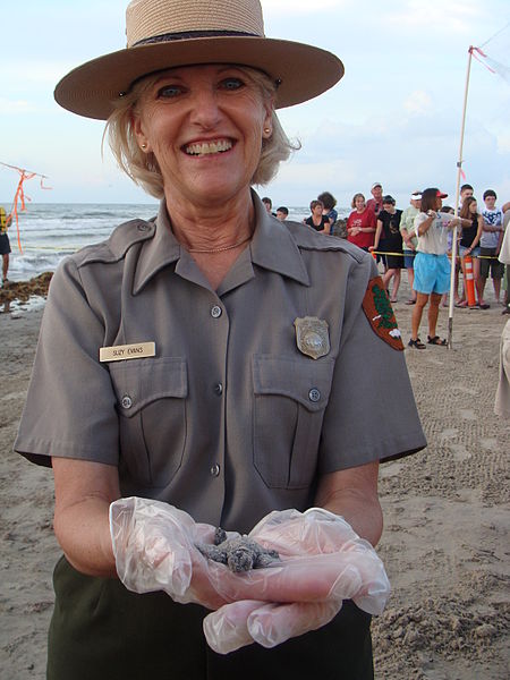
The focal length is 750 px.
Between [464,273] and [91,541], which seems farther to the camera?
[464,273]

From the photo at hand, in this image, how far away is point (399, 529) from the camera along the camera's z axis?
3.94 metres

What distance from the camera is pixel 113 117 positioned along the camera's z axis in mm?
2055

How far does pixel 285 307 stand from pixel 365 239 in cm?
1083

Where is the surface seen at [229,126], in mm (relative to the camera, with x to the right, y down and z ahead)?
(-64, -534, 1865)

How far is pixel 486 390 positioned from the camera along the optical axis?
21.9 ft

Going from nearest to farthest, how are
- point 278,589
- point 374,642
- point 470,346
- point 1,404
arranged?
point 278,589 → point 374,642 → point 1,404 → point 470,346

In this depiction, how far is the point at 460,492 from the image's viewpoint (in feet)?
14.5

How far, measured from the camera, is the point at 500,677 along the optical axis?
276cm

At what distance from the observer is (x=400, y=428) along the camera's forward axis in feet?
6.10

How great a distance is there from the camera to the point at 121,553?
4.85 feet

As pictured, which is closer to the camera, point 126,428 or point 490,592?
point 126,428

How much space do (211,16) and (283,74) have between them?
27 cm

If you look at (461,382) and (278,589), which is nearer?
(278,589)

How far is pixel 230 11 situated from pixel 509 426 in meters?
4.46

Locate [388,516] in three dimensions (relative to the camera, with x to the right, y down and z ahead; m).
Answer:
(0.73, 0.97, 4.11)

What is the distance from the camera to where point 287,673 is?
1.69 meters

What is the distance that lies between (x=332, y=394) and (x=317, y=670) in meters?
0.64

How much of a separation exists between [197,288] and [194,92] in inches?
19.0

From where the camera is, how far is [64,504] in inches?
67.0

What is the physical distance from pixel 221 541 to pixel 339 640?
42 cm

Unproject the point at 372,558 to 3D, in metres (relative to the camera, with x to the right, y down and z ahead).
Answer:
(0.23, 0.42, 1.45)

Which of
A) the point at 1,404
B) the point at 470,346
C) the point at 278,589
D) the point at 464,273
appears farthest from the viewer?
the point at 464,273
